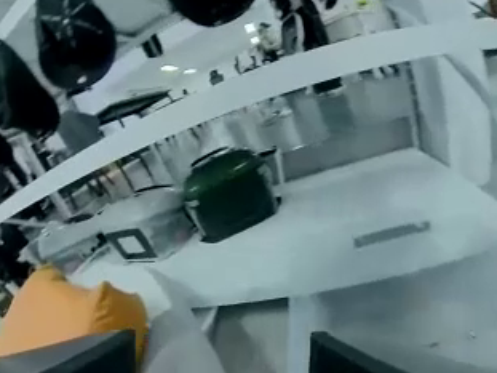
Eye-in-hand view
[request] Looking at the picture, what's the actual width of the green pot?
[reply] The real-world width of the green pot is close to 0.284 meters.
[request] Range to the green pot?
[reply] From the look of it, the green pot is 0.761 meters from the camera.
